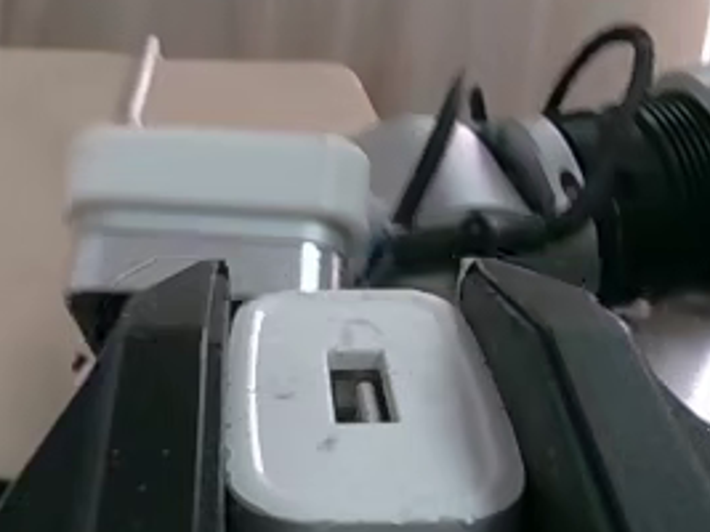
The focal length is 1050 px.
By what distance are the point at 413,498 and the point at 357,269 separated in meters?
0.099

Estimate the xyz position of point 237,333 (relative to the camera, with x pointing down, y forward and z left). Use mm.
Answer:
(6, 91, 10)

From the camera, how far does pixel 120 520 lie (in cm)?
6.3

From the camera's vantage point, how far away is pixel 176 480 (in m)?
0.066

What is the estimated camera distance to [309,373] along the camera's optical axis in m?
0.086

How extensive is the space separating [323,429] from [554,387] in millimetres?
17

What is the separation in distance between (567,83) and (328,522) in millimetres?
277

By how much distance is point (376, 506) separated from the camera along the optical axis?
2.85 inches

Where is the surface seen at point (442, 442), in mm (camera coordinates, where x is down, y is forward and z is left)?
(13, 79, -6)

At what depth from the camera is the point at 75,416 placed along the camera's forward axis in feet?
0.240

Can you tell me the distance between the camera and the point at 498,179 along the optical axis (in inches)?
10.92

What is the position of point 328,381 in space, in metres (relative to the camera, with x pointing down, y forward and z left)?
(0.009, 0.085, 0.002)

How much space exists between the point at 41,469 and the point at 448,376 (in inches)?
1.33

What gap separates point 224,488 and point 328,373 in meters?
0.016

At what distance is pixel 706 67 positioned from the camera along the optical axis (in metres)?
0.312

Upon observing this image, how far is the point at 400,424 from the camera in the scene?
0.263 feet

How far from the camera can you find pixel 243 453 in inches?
3.01
